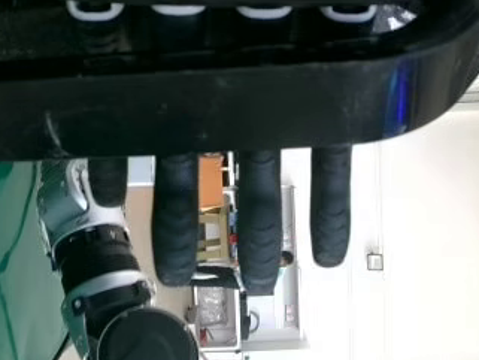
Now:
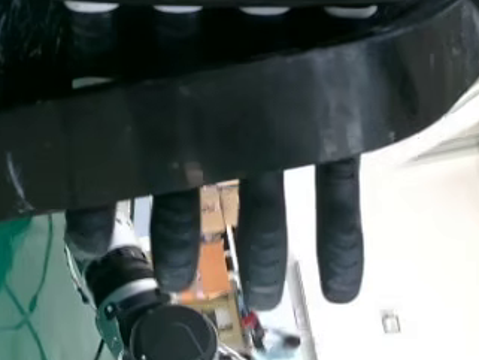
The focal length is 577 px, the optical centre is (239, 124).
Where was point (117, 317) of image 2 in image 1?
[85, 314]
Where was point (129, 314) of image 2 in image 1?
[99, 313]
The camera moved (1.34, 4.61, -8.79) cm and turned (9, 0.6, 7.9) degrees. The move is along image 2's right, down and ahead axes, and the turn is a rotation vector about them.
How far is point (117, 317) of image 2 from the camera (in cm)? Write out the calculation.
Match in image 1: (85, 314)
Lens distortion: too large to triangulate
Depth by eye ≈ 41.4 cm
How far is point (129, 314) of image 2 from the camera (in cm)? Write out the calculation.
Match in image 1: (99, 313)
Lens distortion: too large to triangulate
Depth by eye ≈ 41.5 cm
